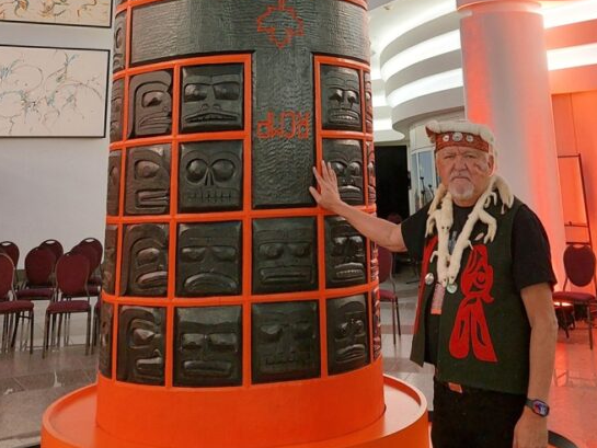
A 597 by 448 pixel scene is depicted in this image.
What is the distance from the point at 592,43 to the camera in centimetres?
631

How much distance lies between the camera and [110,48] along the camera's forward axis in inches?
428

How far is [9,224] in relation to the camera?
9.94 m

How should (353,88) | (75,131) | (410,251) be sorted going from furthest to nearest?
(75,131) → (353,88) → (410,251)

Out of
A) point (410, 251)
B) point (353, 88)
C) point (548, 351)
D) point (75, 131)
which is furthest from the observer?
point (75, 131)

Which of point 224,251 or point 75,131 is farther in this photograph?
point 75,131

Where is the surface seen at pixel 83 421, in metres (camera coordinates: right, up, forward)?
(-0.83, -0.76, 1.94)

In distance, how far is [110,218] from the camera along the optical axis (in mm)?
1910

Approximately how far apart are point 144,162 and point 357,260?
844 mm

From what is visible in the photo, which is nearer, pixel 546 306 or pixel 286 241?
pixel 546 306

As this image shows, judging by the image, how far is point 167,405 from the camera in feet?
5.42

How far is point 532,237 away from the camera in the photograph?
1307 millimetres

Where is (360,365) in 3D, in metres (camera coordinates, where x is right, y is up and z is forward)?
(0.23, -0.52, 1.83)

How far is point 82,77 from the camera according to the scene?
34.2ft

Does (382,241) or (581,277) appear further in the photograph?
(581,277)

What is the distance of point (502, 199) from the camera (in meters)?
1.39

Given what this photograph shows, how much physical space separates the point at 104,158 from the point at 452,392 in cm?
1031

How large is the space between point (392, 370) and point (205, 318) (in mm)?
3212

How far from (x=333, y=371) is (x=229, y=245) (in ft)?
1.87

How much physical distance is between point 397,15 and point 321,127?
716cm

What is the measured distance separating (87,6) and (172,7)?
10.3 metres

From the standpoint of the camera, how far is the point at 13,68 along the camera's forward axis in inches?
397

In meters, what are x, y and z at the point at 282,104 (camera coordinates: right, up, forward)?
(-0.06, 0.41, 1.77)
